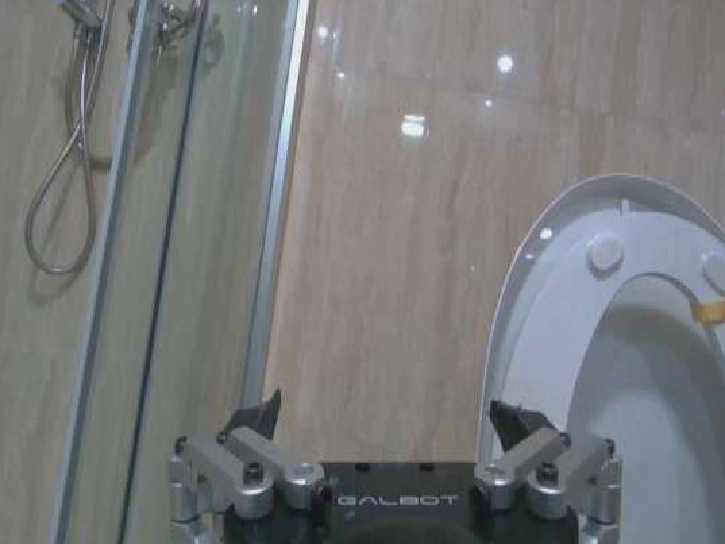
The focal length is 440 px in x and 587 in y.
Find the depth of the upright lid at column 583, row 282. A rough figure will do.
Answer: 58 cm
Estimate the real-world distance between point column 116, row 69 and the upright lid at column 583, row 282. A rough figure will do.
Answer: 101 cm
depth from camera for point column 116, row 69
A rough figure will do.
Answer: 100 cm
Could you estimate how far point column 127, row 401 is from the camera? A rough figure will do.
Answer: 45 cm
At what distance from the camera does point column 292, row 240 appear? A rough figure will do.
Answer: 92 cm
Find the distance between point column 105, row 438 and the camera. A rough figure will do.
Answer: 44 cm
What's the depth of point column 74, row 208 in this frame? A rough figure will do.
Answer: 98 cm
